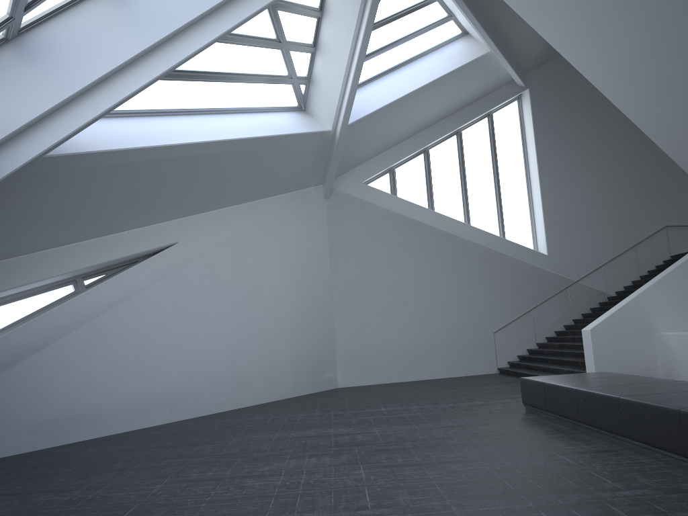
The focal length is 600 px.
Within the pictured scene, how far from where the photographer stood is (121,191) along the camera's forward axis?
10.8 meters

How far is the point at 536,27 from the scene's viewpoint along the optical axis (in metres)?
12.8

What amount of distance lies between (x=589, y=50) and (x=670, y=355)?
6490 millimetres

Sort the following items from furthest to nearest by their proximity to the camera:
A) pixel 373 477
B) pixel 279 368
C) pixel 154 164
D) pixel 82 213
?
pixel 279 368 > pixel 154 164 > pixel 82 213 > pixel 373 477

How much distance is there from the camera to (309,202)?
1705cm

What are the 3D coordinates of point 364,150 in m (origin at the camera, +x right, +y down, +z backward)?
(0.62, -3.23, -17.94)

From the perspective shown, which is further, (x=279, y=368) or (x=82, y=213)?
(x=279, y=368)

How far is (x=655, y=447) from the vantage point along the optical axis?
656 cm

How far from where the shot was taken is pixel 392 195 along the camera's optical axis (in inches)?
730

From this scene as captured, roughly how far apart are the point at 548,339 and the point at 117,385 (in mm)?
13680

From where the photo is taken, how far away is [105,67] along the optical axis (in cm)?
869

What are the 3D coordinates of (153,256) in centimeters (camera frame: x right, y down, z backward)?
(-382, -2, -1195)

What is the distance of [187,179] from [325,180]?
5.95 m

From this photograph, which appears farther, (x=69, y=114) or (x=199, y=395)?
(x=199, y=395)

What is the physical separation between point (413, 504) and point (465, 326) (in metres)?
14.0

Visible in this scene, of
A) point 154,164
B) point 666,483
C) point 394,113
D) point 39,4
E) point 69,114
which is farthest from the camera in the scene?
point 394,113

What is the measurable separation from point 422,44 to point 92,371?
42.6ft

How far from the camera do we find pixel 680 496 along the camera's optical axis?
475 centimetres

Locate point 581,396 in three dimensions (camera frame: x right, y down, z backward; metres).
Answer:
(3.03, 1.77, -7.61)

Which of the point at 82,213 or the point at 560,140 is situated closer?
the point at 82,213

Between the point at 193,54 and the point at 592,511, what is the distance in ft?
27.5

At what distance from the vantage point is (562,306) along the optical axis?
1980cm

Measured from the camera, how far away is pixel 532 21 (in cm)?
1269
